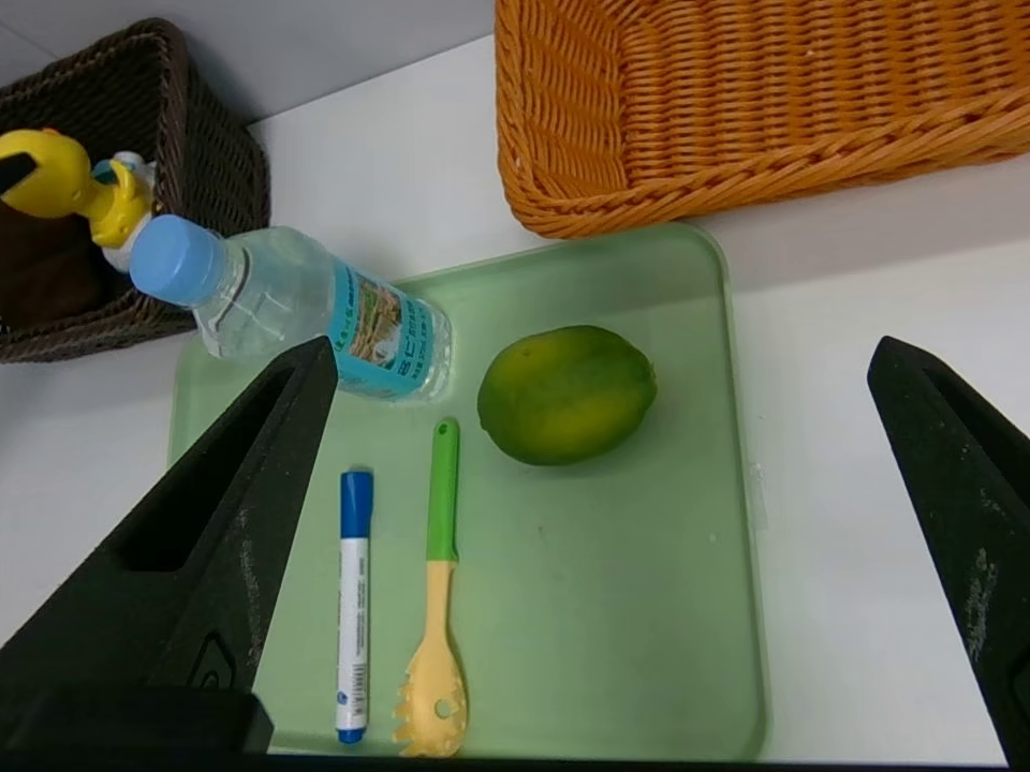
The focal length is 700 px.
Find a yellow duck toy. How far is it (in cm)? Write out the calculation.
Pixel: (59, 191)
Edges: (43, 217), (78, 143)
Span in the image = sqrt((78 - 43)^2 + (217 - 143)^2) = 82 px
Actual span: about 5.4 cm
Depth = focal length * actual span / span in the image = 700 * 5.4 / 82 = 46.1 cm
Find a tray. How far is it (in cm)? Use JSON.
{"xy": [607, 628], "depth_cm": 33.7}
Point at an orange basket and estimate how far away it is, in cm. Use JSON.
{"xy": [689, 108], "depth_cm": 36.9}
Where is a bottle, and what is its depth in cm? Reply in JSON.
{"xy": [269, 291], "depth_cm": 28.9}
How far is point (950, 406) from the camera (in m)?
0.102
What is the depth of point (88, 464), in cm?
52.6
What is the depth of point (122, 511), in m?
0.497
